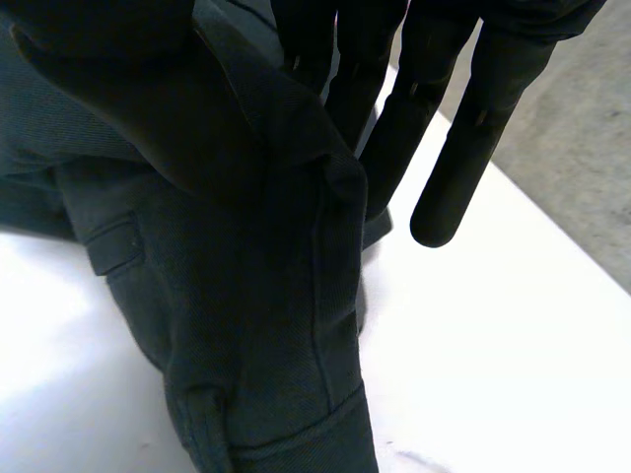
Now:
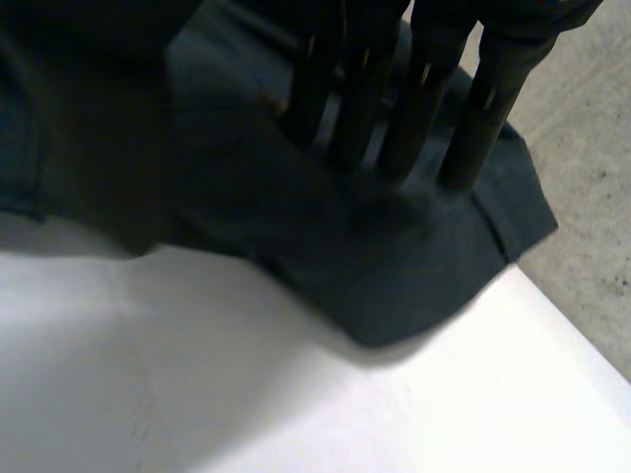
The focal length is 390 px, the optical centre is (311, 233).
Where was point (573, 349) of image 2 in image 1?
[578, 275]
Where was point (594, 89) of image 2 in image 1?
[609, 28]
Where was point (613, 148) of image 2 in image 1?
[626, 87]
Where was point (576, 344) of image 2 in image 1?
[583, 270]
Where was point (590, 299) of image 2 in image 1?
[601, 229]
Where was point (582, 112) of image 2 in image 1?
[596, 54]
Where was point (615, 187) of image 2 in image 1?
[626, 125]
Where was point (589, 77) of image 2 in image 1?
[604, 16]
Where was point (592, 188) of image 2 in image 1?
[604, 128]
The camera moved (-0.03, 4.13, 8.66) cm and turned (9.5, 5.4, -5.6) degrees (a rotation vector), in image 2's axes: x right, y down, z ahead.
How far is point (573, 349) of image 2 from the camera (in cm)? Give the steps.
In image 1: (578, 275)
Lens distortion: small
With the camera's turn undone = (578, 275) rotated by (-9.5, -5.4, 5.6) degrees = (527, 362)
Parallax in x = 527 − 573 = -46 px
Pixels from centre = 527 − 311 = 216 px
Depth = (focal length × move right − pixels from centre × move ahead) / parallax = (390 × (-0.03) − 216 × 8.66) / (-46) = (-11.7 − 1870.56) / (-46) = -1882.26 / (-46) = 40.9 cm
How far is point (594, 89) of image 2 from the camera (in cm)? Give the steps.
In image 1: (609, 28)
Lens distortion: small
With the camera's turn undone = (609, 28) rotated by (-9.5, -5.4, 5.6) degrees = (552, 138)
Parallax in y = 138 − 89 = 49 px
Pixels from centre = 138 − 233 = -95 px
Depth = (focal length × move down − pixels from centre × move ahead) / parallax = (390 × 4.13 − (-95) × 8.66) / 49 = (1610.7 − (-822.7)) / 49 = 2433.4 / 49 = 49.7 cm
